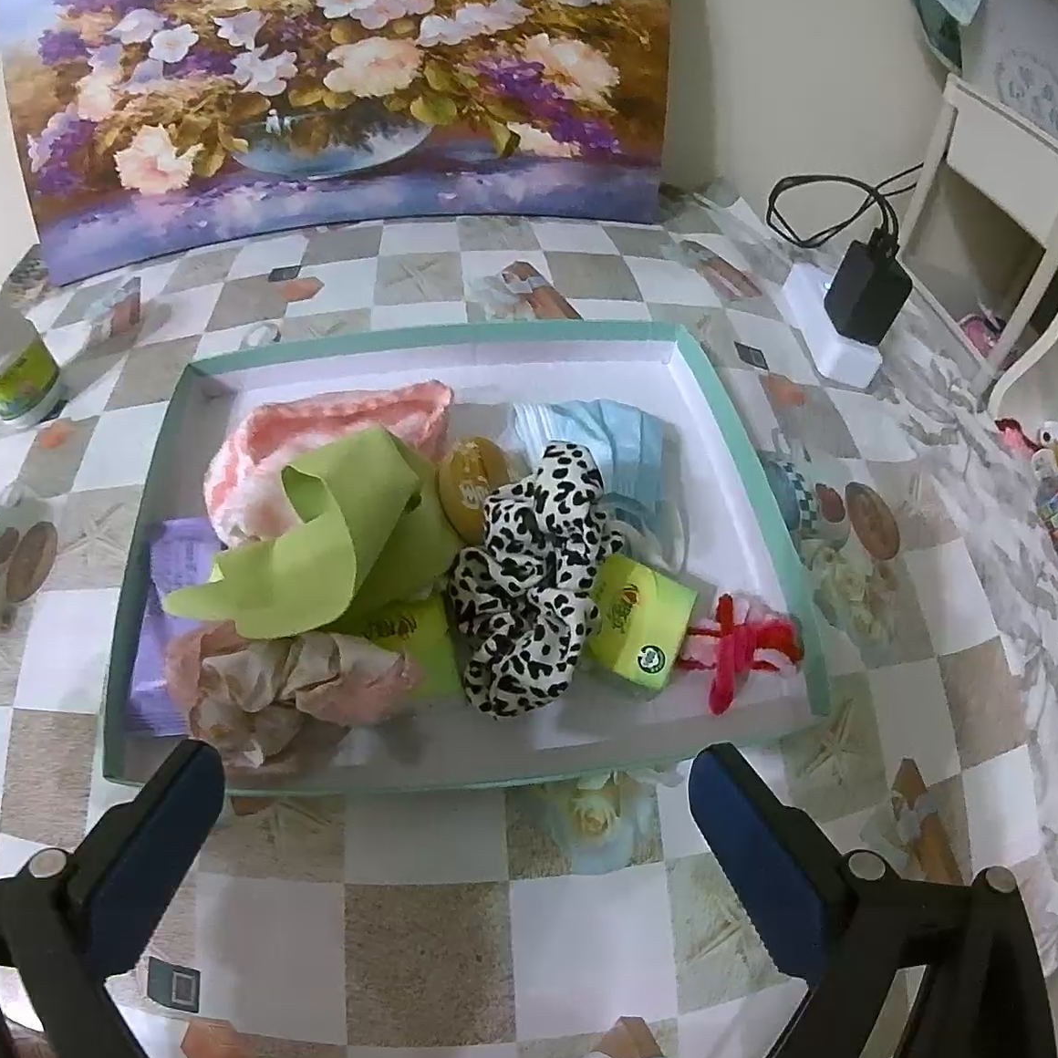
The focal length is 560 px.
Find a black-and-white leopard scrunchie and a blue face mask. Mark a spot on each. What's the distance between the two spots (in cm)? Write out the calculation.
Black-and-white leopard scrunchie: pixel (524, 610), depth ~ 19.9 cm
Blue face mask: pixel (621, 437), depth ~ 24.5 cm
Gap in the image plane ~ 9.3 cm
Depth gap = 24.5 - 19.9 = 4.6 cm
Distance = sqrt(gap in the image plane**2 + depth gap**2) = sqrt(9.3**2 + 4.6**2) = 10.4 cm
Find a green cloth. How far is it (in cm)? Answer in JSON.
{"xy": [373, 535], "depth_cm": 16.3}
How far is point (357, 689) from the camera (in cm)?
16.1
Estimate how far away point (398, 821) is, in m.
0.198
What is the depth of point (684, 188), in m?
0.442
